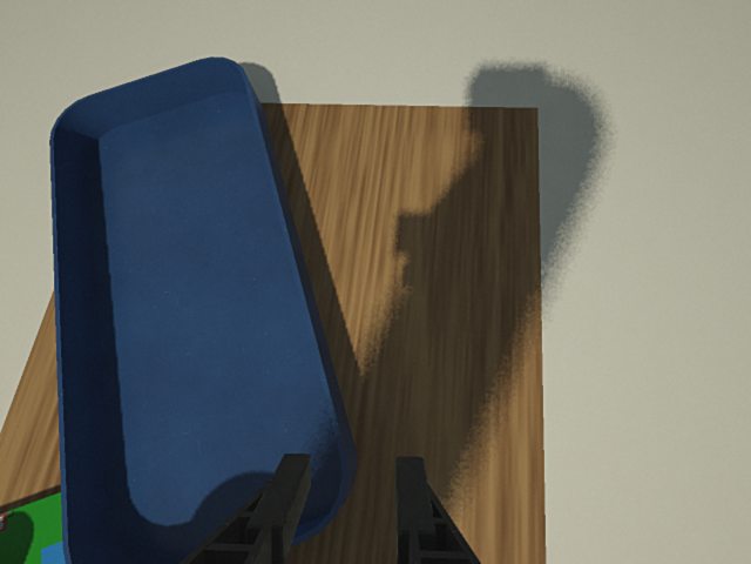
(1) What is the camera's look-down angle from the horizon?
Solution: ~71°
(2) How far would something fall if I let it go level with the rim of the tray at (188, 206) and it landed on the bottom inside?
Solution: ~3.2 cm
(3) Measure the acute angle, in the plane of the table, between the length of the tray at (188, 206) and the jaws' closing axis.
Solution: ~71°
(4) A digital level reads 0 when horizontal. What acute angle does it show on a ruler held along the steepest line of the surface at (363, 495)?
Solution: ~0°
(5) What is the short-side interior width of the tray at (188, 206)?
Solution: ~15.2 cm
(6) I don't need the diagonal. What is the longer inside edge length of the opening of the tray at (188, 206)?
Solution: ~33.5 cm
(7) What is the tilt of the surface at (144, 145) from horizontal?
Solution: ~0°
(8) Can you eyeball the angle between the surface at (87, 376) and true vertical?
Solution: ~0°
